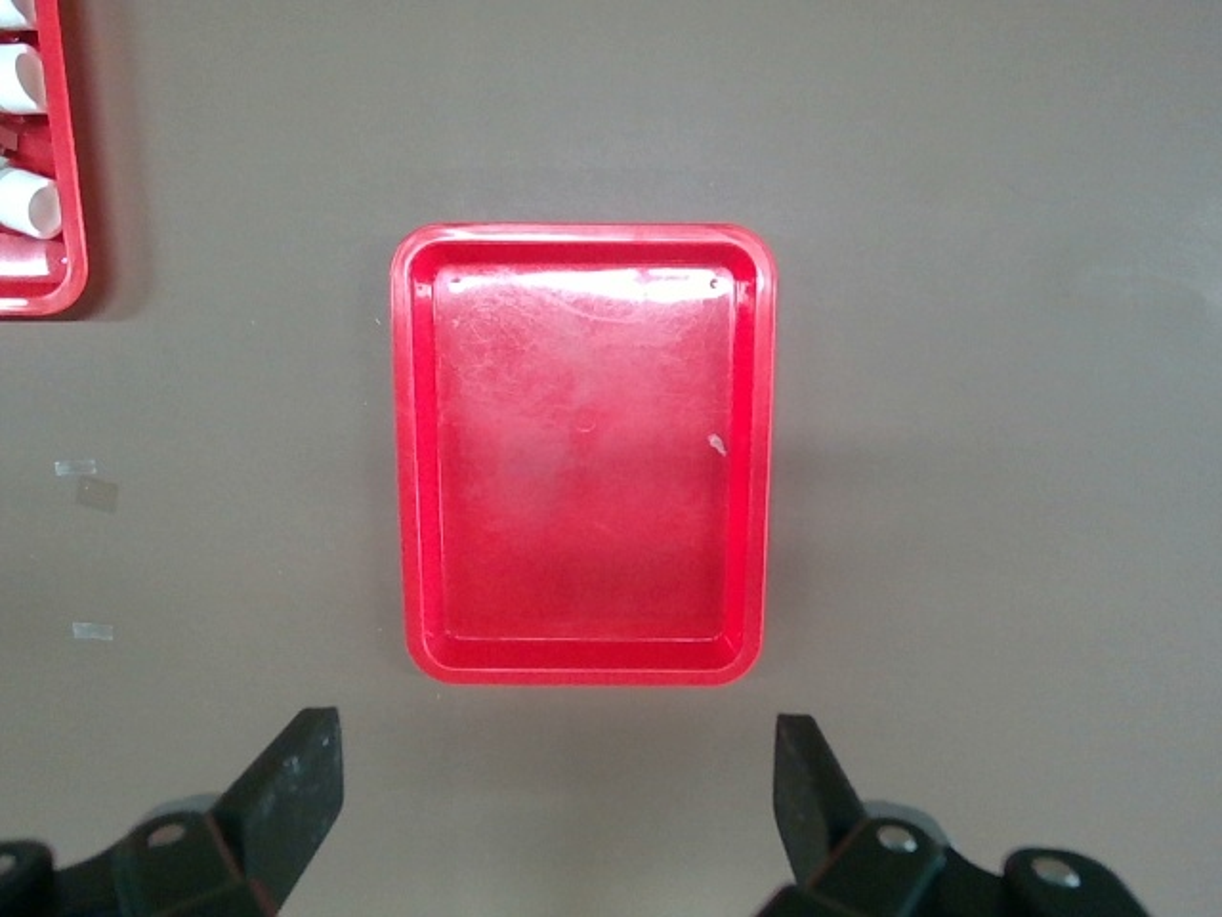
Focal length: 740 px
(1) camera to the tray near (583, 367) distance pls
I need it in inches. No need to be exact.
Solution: Somewhere near 21 in.
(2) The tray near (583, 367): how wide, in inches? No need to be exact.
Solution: 10 in, roughly.
